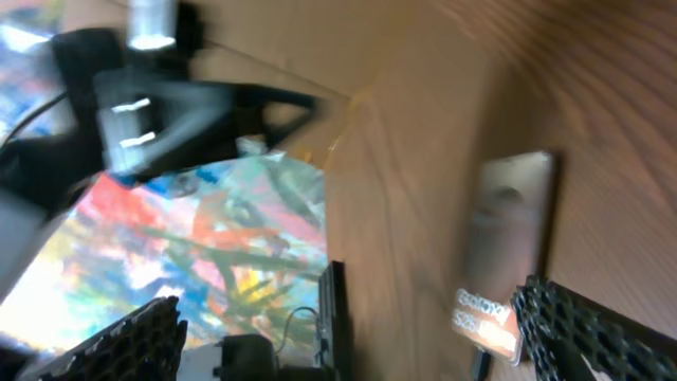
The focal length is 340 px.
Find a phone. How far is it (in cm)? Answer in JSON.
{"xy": [513, 201], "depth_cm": 28.8}
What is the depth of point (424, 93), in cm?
50.3
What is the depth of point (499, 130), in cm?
33.7
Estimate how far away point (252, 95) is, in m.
0.297
